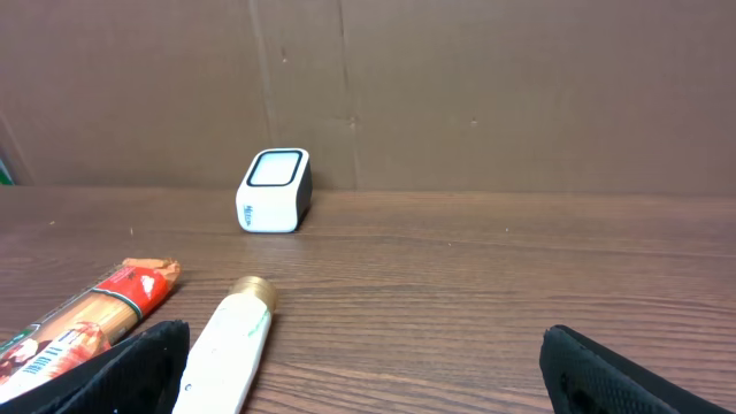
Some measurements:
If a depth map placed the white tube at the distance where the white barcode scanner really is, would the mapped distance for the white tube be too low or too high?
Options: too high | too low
too high
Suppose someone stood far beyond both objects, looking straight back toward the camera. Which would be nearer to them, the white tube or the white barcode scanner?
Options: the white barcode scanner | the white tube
the white barcode scanner
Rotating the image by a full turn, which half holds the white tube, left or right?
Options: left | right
left
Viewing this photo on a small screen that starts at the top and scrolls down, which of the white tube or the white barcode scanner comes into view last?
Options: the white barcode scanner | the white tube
the white tube
